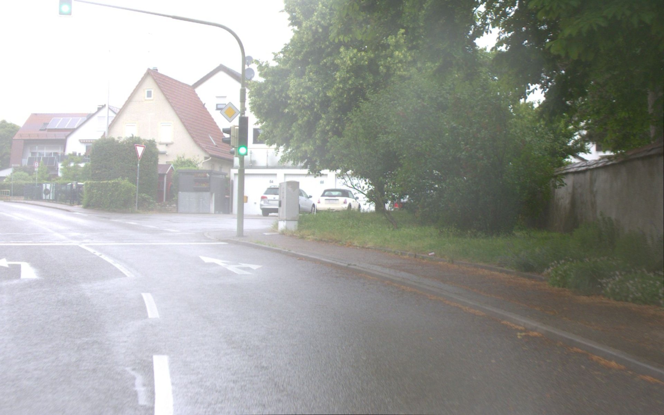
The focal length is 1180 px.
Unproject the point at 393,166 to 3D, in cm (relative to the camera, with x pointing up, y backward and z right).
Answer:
(95, -3085, 165)

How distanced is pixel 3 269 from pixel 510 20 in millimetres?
11826

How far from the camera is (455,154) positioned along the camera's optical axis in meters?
26.1

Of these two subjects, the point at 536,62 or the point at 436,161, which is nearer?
the point at 536,62

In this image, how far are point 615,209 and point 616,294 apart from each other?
9197mm

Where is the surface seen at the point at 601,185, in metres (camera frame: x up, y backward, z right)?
(0.37, -25.58, 5.86)

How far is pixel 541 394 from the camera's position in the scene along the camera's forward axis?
28.3ft

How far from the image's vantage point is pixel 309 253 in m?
24.3

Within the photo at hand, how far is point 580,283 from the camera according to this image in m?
16.3

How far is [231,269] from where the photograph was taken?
19.7 metres

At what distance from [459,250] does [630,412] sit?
14003 millimetres

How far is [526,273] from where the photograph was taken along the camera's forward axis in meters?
18.5

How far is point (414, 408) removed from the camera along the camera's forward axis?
8.07 meters

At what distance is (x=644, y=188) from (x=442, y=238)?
452cm

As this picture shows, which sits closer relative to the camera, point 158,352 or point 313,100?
point 158,352

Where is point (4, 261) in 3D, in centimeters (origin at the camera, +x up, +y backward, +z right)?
(-104, -2112, -580)

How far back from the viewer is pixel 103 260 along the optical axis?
2180 centimetres

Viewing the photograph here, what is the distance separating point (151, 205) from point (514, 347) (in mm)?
46210

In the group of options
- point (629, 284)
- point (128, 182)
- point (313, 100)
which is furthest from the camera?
point (128, 182)

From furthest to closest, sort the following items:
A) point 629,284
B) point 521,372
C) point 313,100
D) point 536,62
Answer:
point 313,100, point 536,62, point 629,284, point 521,372

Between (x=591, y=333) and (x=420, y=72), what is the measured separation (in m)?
24.1

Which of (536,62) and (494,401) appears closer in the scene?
(494,401)

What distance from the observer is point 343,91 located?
34606 mm
